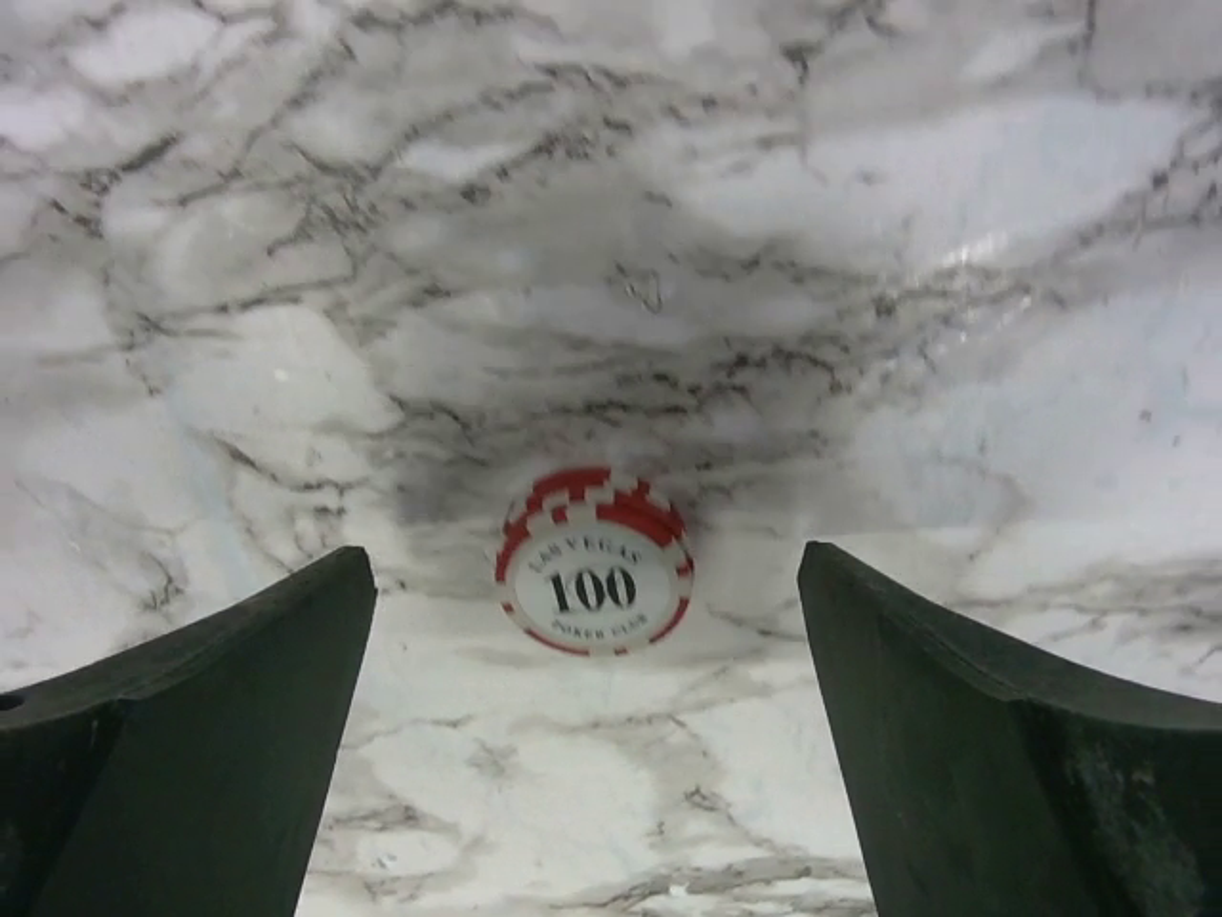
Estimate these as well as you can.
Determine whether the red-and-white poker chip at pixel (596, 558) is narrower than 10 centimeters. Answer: Yes
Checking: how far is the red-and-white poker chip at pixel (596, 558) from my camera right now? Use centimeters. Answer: 15.0 centimeters
